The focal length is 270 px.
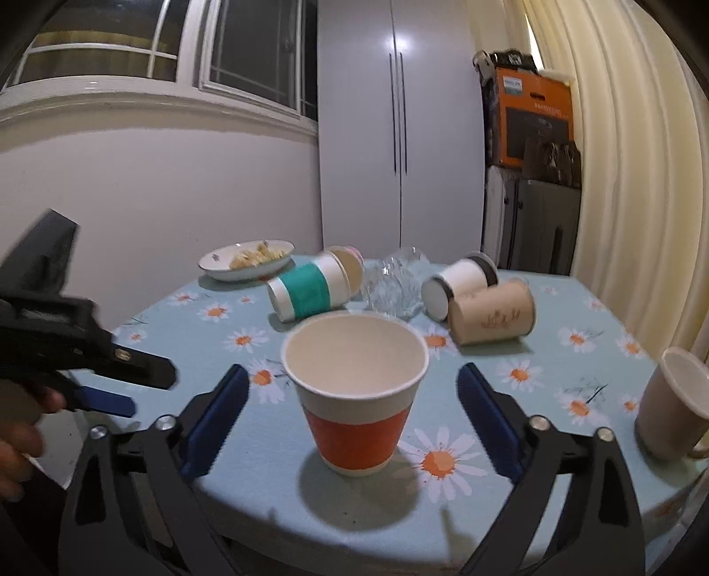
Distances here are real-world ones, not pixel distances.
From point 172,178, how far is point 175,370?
768 millimetres

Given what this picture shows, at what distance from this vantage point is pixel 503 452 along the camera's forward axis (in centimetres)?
6.6

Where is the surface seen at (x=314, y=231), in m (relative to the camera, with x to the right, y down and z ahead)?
(-0.232, -0.399, 1.686)

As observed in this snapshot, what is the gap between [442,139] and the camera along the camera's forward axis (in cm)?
130.5

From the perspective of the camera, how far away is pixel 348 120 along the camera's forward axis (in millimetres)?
1393

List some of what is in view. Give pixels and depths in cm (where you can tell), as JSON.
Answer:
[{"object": "orange cup", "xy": [354, 395]}, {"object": "tabletop", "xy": [554, 367], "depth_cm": 22.4}, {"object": "teal cup", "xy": [306, 287], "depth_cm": 32.3}, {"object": "grey cupboard", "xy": [399, 132], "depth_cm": 135.3}]

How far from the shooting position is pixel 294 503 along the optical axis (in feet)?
0.42

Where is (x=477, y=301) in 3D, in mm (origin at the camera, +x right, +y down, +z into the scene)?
(131, 7, 261)

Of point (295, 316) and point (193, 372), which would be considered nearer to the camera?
point (193, 372)

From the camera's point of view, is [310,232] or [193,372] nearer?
[193,372]

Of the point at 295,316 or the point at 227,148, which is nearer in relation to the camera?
the point at 295,316

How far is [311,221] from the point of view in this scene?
5.337 ft

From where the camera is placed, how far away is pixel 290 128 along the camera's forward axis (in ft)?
3.98

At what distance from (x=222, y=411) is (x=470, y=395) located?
9.6 cm

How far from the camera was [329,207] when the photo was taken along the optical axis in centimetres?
165.2

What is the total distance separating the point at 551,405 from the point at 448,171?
1.49 metres

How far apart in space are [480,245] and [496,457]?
64.58 inches

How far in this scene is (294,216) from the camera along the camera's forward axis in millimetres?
1417
